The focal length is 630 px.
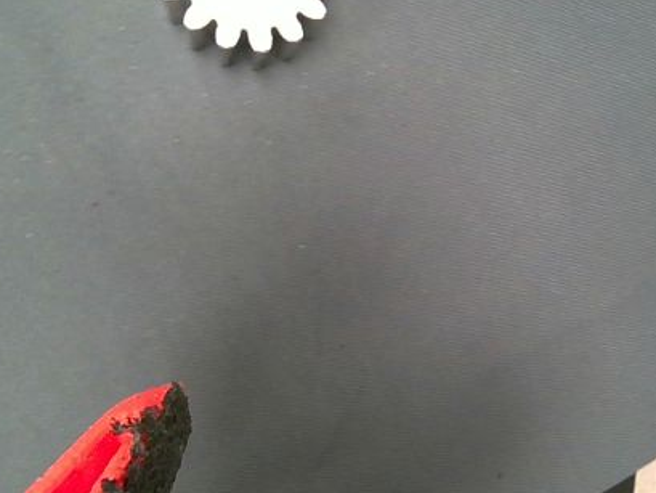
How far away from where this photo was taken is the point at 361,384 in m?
0.18

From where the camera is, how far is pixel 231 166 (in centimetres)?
17.2

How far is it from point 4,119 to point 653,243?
0.19 metres

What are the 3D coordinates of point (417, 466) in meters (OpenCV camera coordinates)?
(0.028, 0.068, 0.190)

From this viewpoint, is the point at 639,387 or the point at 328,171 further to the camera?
the point at 639,387

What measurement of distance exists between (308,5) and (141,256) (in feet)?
0.25

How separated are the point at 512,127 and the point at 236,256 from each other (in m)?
0.09

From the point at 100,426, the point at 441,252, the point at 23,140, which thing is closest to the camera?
the point at 100,426

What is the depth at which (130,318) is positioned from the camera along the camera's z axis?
0.17 metres

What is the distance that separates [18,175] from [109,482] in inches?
4.29

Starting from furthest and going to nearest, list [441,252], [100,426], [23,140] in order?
[441,252]
[23,140]
[100,426]

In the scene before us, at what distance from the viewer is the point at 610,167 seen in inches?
7.57

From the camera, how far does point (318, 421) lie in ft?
0.60

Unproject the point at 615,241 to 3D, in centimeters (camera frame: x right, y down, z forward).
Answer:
(9.4, -0.2, 19.5)

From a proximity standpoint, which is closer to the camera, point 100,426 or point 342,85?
point 100,426

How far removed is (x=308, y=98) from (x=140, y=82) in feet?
0.14

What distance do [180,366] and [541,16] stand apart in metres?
0.15

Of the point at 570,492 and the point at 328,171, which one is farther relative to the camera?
the point at 570,492

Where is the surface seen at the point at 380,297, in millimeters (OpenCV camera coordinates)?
(16, 15, 183)

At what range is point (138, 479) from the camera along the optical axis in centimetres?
8.3

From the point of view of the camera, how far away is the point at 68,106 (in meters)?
0.16

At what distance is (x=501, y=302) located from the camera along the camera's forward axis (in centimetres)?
19.0

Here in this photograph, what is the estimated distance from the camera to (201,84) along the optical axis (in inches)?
6.62
